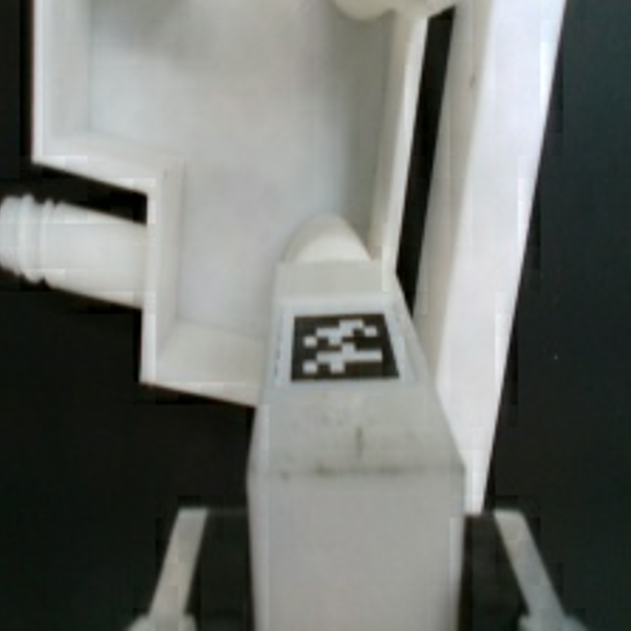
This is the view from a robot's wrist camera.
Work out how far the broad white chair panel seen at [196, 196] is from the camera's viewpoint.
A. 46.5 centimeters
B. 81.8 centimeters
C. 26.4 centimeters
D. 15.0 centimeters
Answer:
D
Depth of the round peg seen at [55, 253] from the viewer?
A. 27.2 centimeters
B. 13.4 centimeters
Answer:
B
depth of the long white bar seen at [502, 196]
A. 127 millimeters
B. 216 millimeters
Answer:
A
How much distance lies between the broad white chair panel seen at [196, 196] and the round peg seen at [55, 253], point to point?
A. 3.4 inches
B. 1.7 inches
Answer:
B
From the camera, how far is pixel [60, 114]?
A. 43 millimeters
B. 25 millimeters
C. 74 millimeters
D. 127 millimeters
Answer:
D
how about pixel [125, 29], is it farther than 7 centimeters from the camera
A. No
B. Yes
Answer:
B
